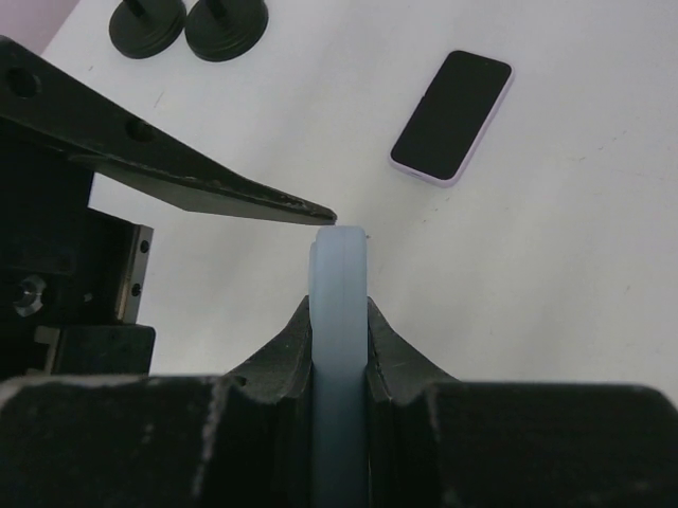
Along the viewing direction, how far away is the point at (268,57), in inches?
Estimated at 19.8 inches.

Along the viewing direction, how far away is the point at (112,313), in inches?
Estimated at 7.1 inches.

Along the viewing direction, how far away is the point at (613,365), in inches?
Estimated at 12.9 inches.

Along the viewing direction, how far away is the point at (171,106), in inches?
Estimated at 20.3 inches.

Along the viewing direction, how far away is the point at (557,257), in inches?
Estimated at 14.2 inches.

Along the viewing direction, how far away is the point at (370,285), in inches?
Estimated at 15.5 inches.

